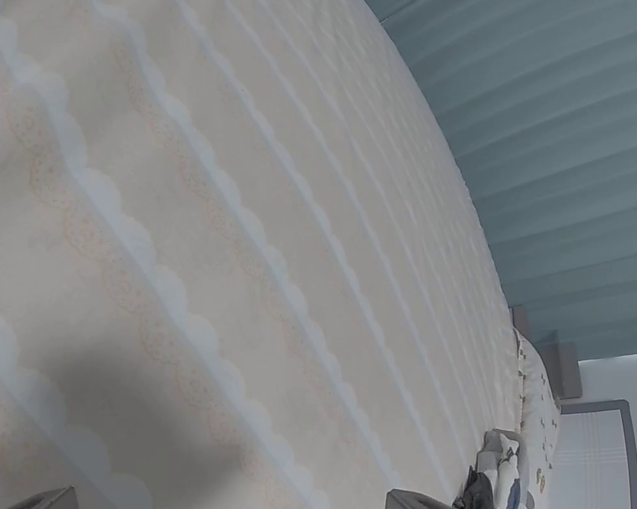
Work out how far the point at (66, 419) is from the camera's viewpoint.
Approx. 0.090 m.

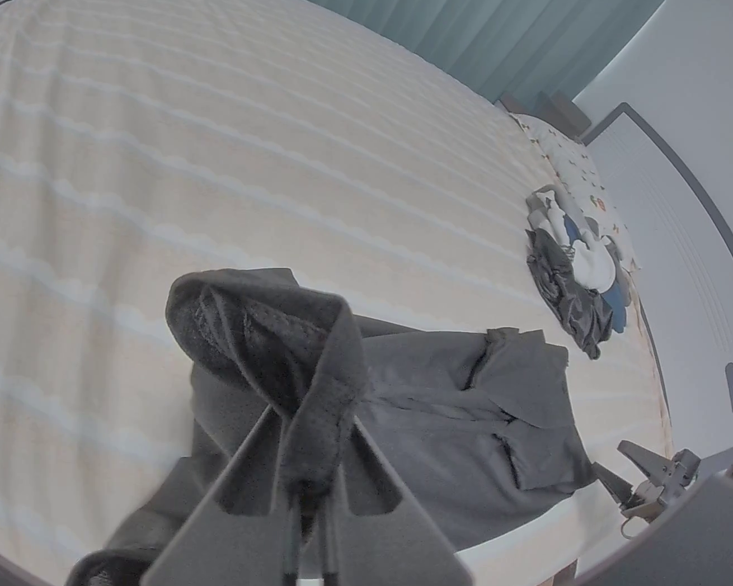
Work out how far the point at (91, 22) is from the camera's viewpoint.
Approx. 0.204 m.

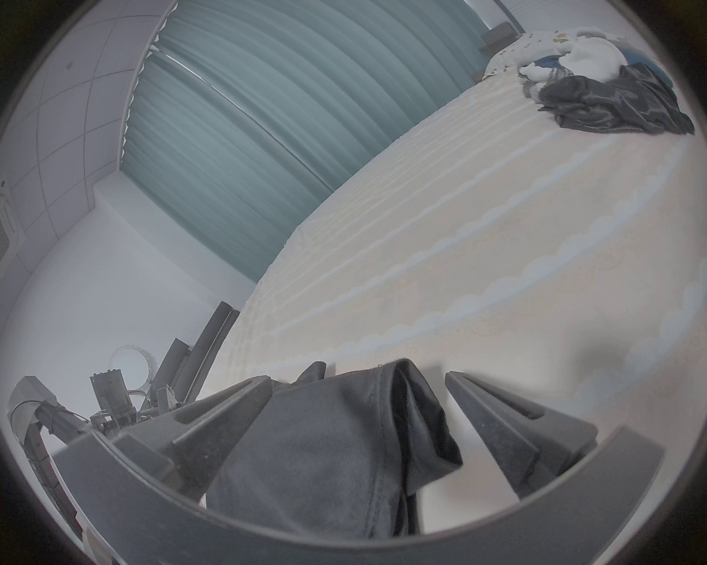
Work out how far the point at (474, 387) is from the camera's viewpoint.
Approx. 0.069 m.

